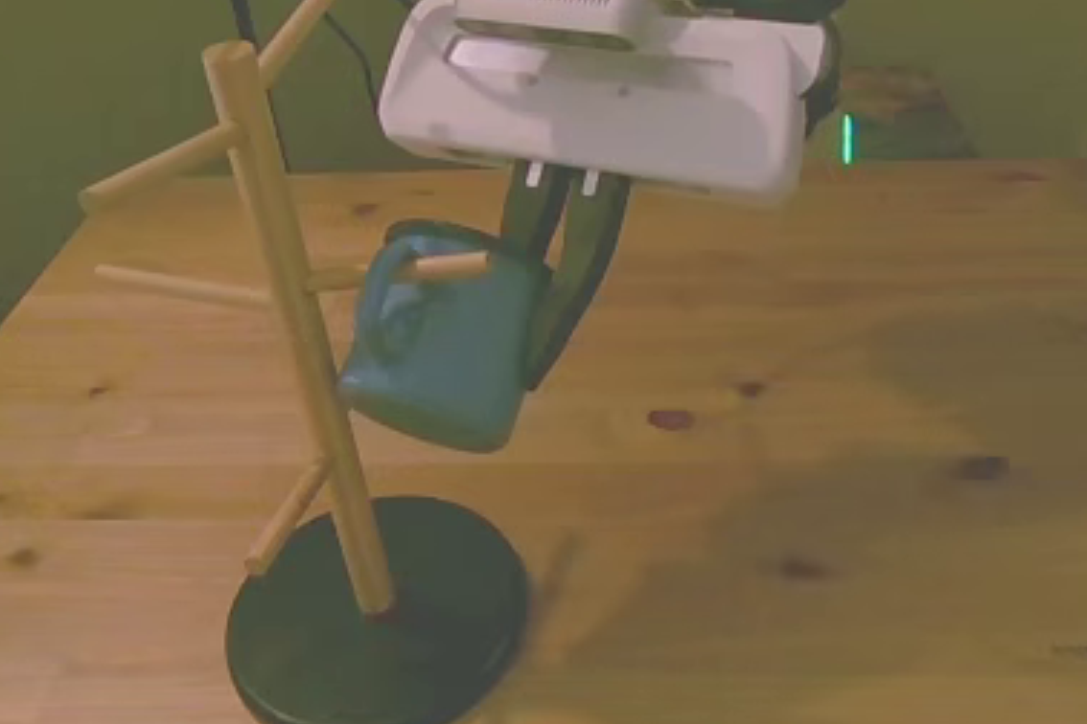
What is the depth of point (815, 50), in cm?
48.8
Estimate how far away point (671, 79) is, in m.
0.490
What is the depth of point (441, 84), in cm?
52.5
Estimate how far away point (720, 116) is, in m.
0.479
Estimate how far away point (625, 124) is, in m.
0.491
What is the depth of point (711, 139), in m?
0.477
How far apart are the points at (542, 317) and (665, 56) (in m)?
0.127
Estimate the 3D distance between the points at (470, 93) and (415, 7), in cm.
5.2
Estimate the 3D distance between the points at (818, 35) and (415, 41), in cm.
18.7
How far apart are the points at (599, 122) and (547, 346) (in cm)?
10.1
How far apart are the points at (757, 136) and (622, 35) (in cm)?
8.2
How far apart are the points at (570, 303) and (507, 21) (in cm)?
13.6
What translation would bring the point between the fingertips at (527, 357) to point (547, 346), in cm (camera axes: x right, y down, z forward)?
1.0, -0.6, -1.2
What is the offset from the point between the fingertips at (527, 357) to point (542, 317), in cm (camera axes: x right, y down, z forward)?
0.7, -1.8, -0.9
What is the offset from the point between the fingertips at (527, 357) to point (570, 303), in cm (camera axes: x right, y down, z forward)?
1.9, -2.4, -0.5
